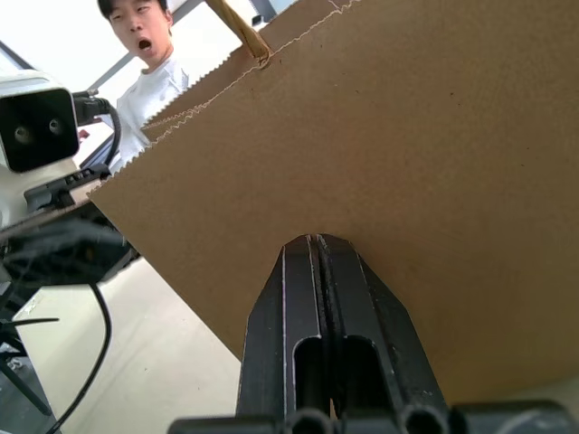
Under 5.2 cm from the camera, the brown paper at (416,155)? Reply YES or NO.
NO

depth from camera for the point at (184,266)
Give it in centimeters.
~11.2 cm

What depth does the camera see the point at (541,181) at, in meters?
~0.086 m

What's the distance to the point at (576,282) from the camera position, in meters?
~0.092 m

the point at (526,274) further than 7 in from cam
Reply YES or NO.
NO

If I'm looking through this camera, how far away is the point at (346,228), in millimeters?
~98 mm

